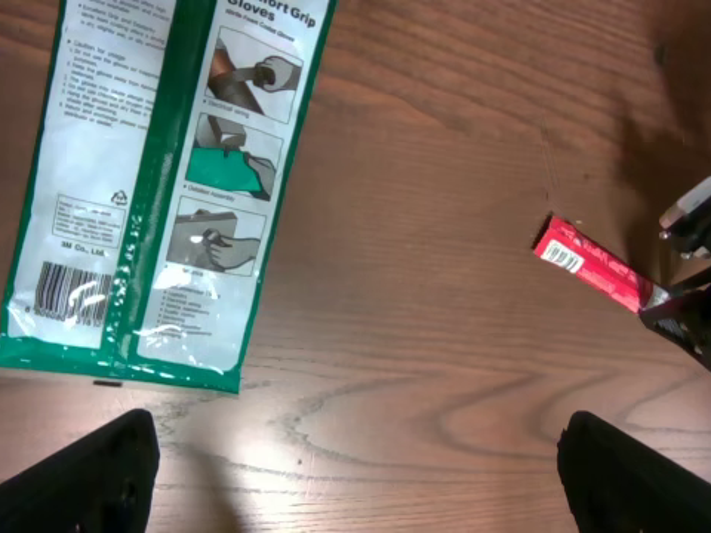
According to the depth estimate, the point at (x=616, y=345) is 41.5 centimeters from the camera.
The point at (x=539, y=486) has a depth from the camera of 42.3 centimeters.
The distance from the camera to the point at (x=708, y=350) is 31.0 centimeters.
